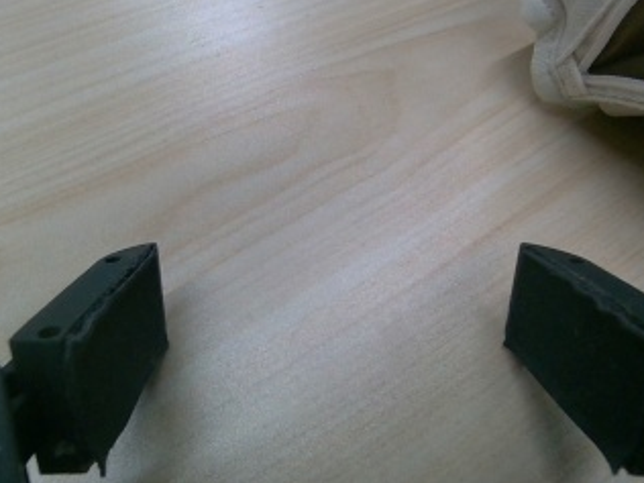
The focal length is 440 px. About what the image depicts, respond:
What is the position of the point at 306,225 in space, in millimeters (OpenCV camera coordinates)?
(-5, -5, 125)

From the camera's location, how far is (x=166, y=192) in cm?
12.7

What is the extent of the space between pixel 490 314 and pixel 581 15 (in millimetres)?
86

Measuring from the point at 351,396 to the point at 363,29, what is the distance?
131mm

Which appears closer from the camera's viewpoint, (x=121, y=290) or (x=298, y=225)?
(x=121, y=290)

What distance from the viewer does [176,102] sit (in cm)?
14.4

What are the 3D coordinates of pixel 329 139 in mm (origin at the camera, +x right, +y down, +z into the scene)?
(2, -32, 140)

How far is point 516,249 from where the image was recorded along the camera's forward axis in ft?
0.409

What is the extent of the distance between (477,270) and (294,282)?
4.9cm

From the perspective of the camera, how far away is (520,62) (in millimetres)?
162

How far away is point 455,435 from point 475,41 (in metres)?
0.136

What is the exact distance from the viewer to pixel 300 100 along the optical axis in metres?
0.147

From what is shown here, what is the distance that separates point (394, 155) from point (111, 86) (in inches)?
3.88

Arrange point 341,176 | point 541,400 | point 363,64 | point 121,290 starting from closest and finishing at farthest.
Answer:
point 121,290, point 541,400, point 341,176, point 363,64

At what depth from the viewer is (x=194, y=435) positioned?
9.7cm

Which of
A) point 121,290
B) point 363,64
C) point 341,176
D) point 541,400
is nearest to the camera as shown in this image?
point 121,290

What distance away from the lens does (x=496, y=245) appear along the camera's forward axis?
0.409 ft

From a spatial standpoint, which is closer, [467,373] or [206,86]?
[467,373]

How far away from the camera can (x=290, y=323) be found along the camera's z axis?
4.37 inches

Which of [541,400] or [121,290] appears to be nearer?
[121,290]

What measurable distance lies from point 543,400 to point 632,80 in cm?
8.8

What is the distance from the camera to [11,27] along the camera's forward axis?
0.520ft

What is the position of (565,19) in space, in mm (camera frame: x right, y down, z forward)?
(66, -61, 125)
